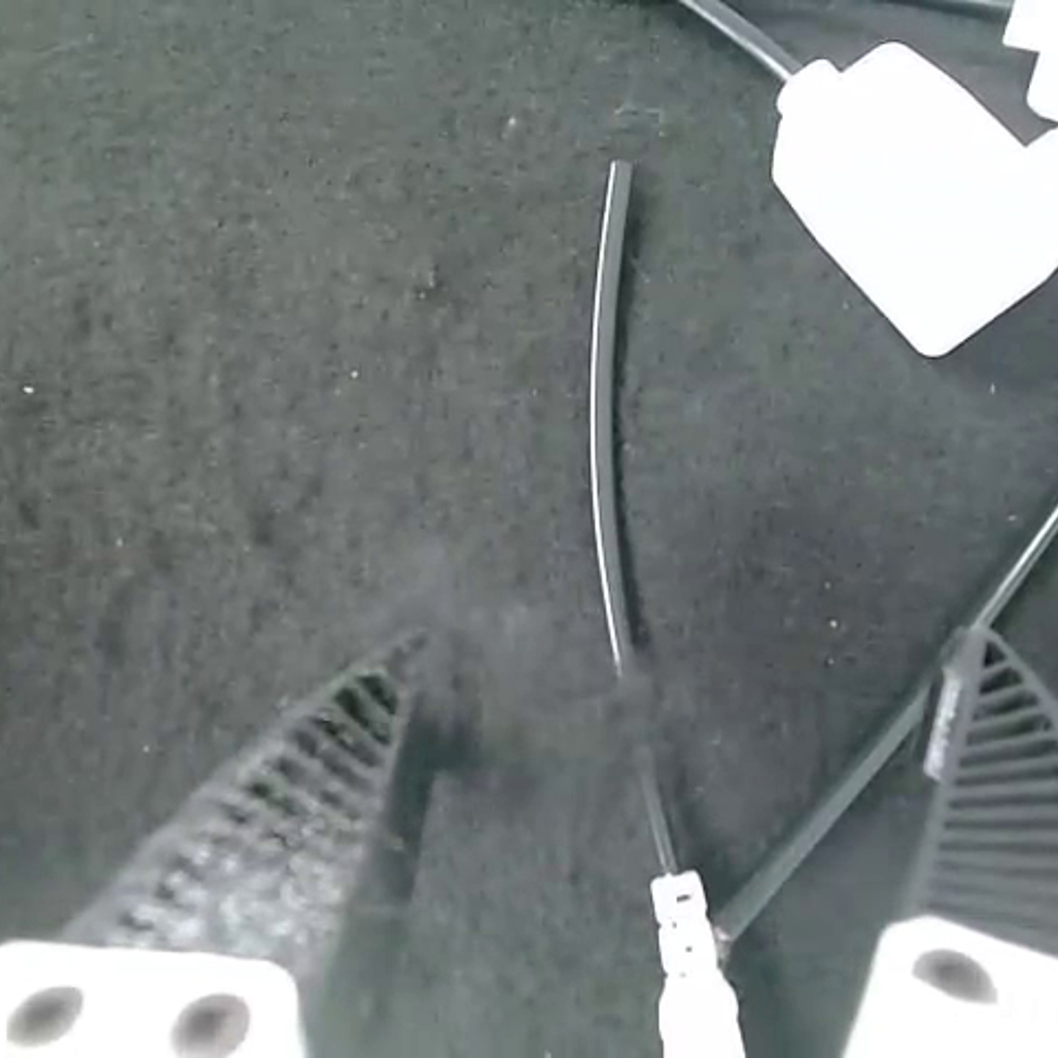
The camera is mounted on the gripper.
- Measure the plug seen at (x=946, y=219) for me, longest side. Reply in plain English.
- Measured along its longest side, the plug seen at (x=946, y=219) is about 5.6cm.
